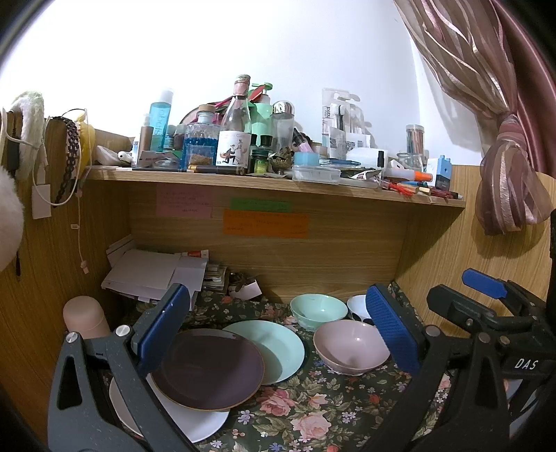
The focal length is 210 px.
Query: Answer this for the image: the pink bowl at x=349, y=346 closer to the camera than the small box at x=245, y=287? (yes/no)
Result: yes
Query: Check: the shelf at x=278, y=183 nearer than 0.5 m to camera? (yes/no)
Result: yes
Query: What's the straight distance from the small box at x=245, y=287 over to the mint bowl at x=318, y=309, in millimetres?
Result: about 216 mm
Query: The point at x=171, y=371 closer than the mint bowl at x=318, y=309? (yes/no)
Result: yes
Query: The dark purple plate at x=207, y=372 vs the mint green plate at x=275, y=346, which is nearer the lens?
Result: the dark purple plate
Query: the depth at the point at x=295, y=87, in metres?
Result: about 0.461 m
